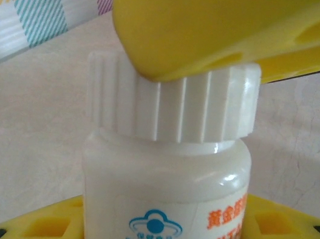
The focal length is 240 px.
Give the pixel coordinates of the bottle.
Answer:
(165, 179)

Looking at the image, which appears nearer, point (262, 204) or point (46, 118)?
point (262, 204)

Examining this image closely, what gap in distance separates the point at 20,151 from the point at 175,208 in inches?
11.65

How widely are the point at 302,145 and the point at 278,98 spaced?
0.09m

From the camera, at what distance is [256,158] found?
32.1 cm

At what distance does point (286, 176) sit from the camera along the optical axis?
308mm

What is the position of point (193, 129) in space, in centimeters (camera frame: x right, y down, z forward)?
(0.7, 0.2, 4.9)

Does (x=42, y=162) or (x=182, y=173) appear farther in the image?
(x=42, y=162)

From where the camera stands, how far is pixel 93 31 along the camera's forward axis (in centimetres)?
46.8

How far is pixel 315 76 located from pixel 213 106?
1.656ft

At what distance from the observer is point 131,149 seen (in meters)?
0.05

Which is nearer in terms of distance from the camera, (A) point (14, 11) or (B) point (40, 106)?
(B) point (40, 106)

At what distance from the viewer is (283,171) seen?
0.31 m

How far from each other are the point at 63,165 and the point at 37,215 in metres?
0.23

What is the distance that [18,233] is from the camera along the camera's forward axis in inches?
2.32

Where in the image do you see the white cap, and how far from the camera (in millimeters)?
[174,102], 47 millimeters

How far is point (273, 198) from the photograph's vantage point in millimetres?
287

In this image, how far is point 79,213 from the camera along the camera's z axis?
7.0 cm

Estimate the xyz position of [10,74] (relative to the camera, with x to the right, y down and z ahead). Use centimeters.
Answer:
(-23.6, -7.1, 36.7)
